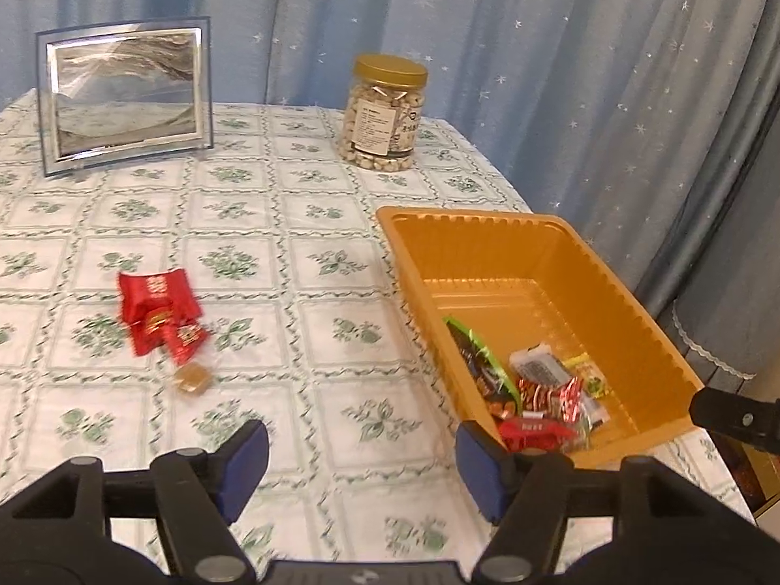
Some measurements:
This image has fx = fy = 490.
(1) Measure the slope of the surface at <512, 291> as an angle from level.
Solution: 3 degrees
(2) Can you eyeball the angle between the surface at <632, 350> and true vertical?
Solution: 12 degrees
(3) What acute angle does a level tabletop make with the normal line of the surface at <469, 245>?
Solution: 17 degrees
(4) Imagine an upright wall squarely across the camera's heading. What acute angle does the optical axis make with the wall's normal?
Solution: 38 degrees
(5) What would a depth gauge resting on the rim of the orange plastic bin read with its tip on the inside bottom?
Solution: 0.066 m
